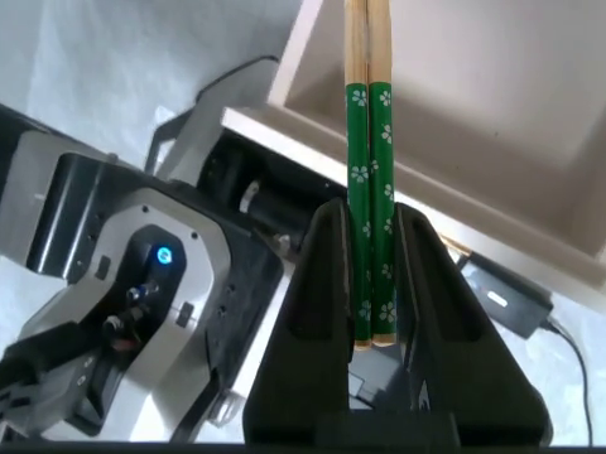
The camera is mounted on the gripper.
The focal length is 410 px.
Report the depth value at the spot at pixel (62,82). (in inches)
approximately 44.1 inches
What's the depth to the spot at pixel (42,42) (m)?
approximately 1.106 metres
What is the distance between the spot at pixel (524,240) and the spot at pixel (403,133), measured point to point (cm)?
approximately 21.7 centimetres
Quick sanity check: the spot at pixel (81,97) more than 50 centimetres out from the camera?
yes
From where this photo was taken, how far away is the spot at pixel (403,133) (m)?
approximately 0.511 metres
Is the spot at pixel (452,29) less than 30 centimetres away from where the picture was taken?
no
